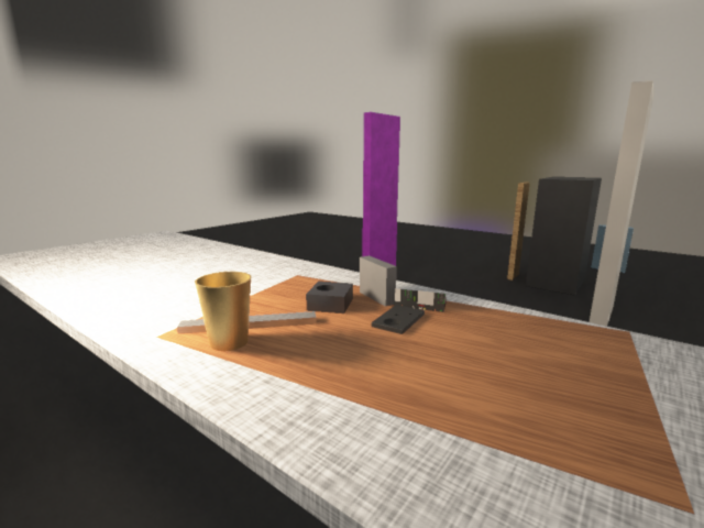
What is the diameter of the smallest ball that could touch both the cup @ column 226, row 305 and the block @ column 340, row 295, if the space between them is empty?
About 5.1 in.

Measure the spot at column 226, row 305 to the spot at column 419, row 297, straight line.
About 13.5 in.

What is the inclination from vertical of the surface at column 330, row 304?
About 0°.

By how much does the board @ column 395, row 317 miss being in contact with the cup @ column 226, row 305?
About 7.7 in.

